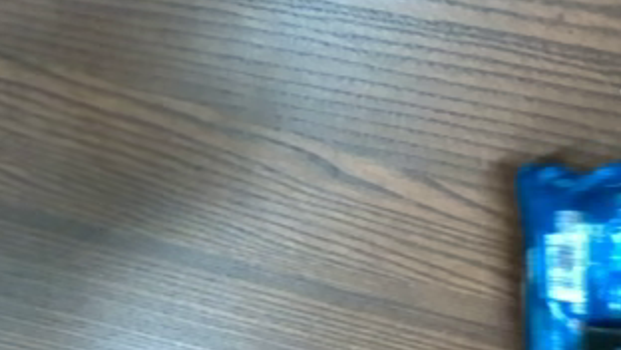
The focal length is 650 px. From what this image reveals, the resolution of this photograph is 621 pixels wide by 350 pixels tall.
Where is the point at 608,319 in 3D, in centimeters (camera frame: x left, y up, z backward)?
(-15.5, -7.5, -34.0)

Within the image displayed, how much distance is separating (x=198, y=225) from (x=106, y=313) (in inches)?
2.65

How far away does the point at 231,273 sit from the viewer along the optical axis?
0.343m

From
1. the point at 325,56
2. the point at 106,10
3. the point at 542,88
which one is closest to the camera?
the point at 106,10

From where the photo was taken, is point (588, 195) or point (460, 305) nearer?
point (588, 195)

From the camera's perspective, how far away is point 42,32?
0.981 feet

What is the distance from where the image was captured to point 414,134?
1.127 ft

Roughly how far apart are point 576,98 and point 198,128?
0.670 feet

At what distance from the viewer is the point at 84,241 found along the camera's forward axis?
0.325m

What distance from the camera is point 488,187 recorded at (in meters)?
0.358

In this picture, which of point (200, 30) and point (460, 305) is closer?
point (200, 30)

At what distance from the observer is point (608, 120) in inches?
14.25

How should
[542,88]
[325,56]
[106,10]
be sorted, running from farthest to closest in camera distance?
[542,88], [325,56], [106,10]

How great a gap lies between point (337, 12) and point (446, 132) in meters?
0.086

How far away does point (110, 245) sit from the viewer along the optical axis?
1.076 ft

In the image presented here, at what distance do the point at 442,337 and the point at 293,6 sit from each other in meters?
0.204

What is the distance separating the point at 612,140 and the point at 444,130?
10.0cm

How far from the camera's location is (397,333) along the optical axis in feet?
1.211

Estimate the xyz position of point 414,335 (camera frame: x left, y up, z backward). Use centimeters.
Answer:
(-6.0, -9.2, -37.2)

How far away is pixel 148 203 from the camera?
1.071 ft

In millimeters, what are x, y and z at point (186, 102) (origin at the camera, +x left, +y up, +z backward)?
(62, 36, -318)

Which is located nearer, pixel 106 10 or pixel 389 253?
pixel 106 10
